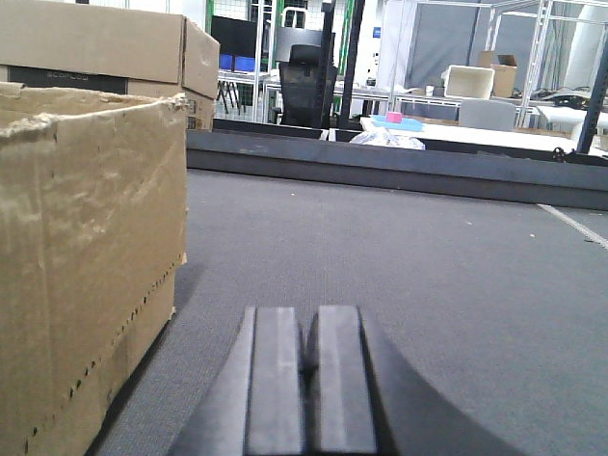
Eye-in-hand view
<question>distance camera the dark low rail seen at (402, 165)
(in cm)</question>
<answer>~94.0 cm</answer>
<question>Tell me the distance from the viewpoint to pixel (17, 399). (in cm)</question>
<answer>~21.3 cm</answer>
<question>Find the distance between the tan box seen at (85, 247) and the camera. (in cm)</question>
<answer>~25.5 cm</answer>
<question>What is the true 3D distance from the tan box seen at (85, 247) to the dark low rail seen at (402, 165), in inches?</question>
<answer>~30.1 in</answer>
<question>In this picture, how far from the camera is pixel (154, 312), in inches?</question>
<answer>~14.5 in</answer>
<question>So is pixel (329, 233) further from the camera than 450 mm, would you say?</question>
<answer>yes</answer>
